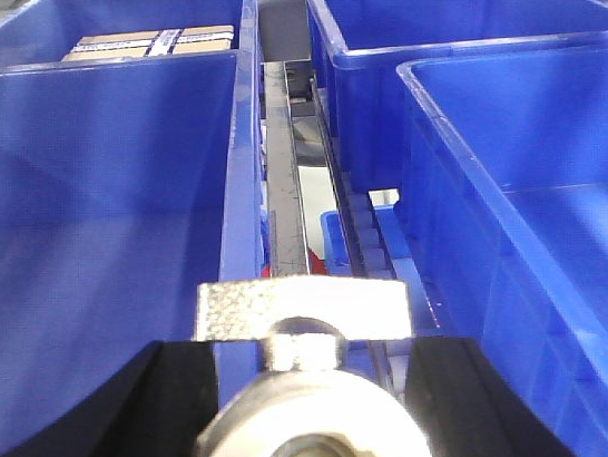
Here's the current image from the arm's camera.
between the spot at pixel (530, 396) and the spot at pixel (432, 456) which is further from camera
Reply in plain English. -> The spot at pixel (530, 396) is farther.
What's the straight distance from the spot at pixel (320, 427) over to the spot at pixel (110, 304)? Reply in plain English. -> Around 0.445 metres.
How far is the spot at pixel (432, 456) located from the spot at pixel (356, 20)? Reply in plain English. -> That's roughly 1.050 metres.
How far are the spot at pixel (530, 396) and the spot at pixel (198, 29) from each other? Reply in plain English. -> Straight line: 0.890 metres.
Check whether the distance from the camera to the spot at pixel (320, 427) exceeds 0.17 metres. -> Nope.
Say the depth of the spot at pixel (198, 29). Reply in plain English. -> 1.001 metres, roughly.
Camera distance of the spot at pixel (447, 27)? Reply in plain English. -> About 1.041 metres from the camera.
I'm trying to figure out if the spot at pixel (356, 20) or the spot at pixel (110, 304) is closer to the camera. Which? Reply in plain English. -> I'd say the spot at pixel (110, 304).
